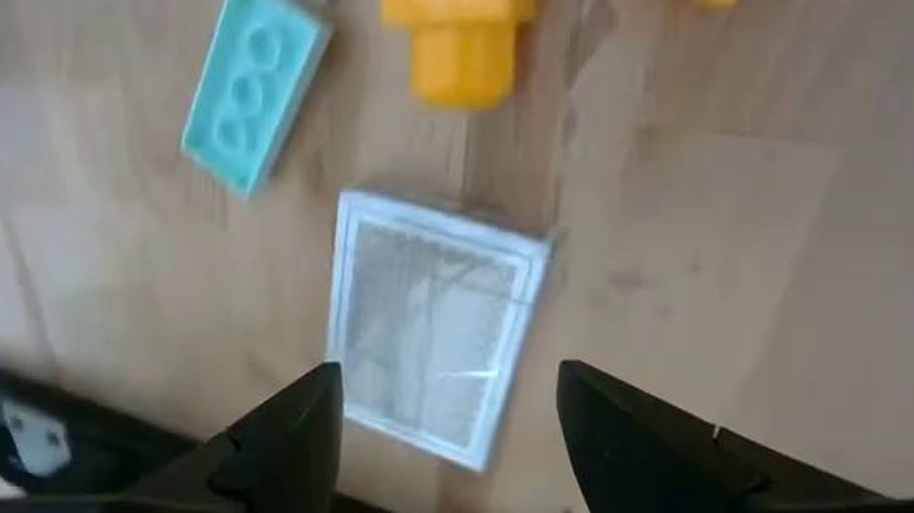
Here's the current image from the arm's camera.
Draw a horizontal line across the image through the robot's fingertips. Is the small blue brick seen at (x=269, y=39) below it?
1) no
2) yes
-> 1
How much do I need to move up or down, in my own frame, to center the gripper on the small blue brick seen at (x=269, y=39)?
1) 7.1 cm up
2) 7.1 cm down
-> 1
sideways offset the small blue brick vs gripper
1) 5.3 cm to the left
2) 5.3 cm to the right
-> 1
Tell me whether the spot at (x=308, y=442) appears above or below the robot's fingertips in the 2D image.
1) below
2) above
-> 1
